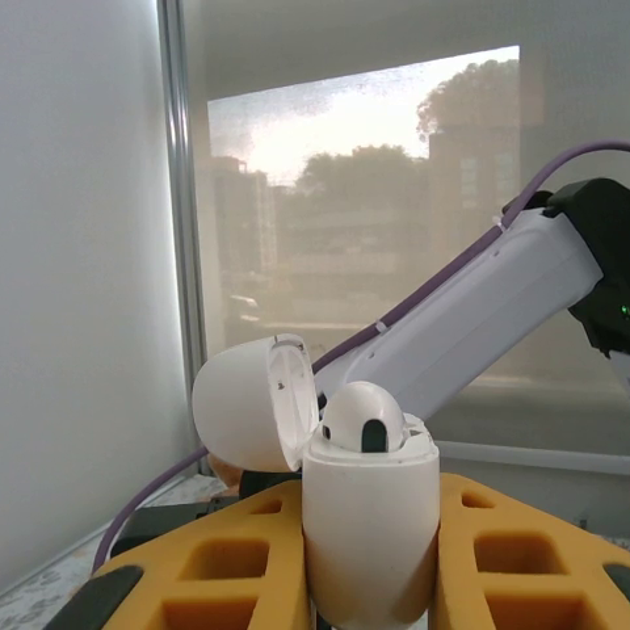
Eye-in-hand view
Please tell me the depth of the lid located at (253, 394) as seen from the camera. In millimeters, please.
74 mm
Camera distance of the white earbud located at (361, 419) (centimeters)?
7.2 cm
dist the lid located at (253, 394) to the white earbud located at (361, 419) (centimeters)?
1.6 cm
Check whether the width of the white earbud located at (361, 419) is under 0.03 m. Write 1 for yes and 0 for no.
1
